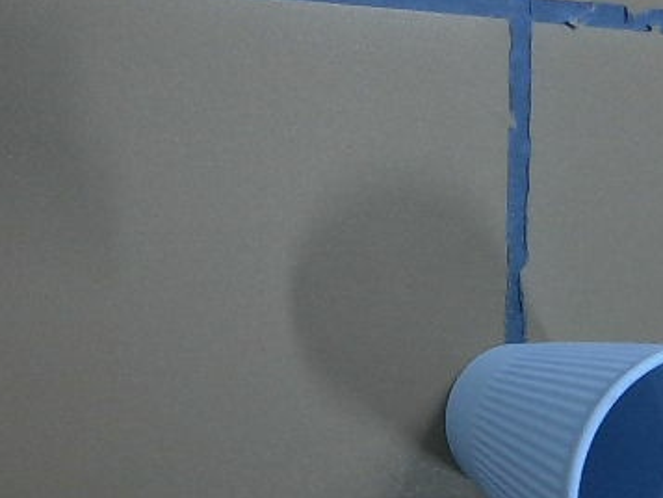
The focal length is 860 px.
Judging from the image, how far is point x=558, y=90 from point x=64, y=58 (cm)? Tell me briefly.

Looks like 18.6 cm.

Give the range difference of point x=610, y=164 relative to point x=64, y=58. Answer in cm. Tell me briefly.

Point x=610, y=164 is 5.5 cm farther back.

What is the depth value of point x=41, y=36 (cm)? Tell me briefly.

28.6 cm, roughly.

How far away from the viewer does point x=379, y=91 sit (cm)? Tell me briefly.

It's roughly 31.8 cm from the lens.

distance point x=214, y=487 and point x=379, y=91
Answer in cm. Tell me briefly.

approx 15.3 cm

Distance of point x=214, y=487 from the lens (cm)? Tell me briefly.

Estimated at 30.4 cm.

